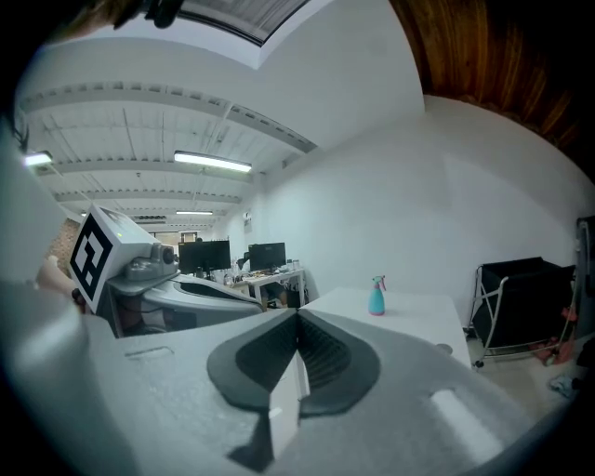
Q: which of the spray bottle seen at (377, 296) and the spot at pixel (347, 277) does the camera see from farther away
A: the spot at pixel (347, 277)
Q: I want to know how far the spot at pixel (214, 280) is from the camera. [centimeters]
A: approx. 135.9 centimeters
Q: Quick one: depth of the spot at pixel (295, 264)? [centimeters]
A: approx. 206.5 centimeters
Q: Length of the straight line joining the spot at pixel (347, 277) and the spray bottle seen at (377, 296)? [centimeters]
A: approx. 118.6 centimeters
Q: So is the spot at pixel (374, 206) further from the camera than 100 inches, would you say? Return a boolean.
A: false
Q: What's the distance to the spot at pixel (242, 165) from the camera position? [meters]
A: approx. 1.861 meters
